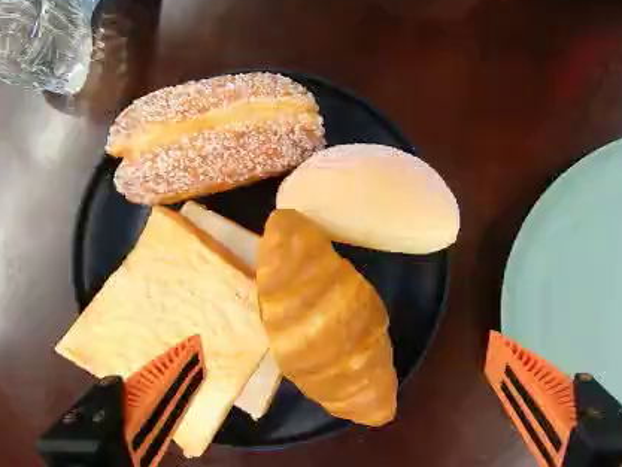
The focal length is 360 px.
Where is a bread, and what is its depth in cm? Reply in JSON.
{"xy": [322, 314], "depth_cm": 18.4}
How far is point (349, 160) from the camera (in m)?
0.20
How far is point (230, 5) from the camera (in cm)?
26.7
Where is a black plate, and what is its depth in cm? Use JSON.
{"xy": [409, 281], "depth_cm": 25.0}
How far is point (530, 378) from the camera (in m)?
0.14
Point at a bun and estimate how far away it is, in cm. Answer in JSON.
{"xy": [376, 196], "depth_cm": 20.3}
